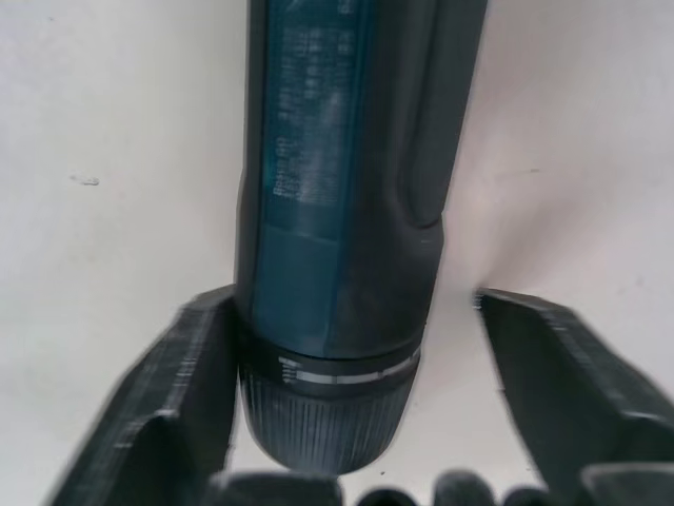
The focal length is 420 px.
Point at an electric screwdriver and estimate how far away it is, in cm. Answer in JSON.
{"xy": [359, 84], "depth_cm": 5.9}
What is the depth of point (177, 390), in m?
0.06
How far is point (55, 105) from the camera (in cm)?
8.7
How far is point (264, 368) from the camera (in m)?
0.08
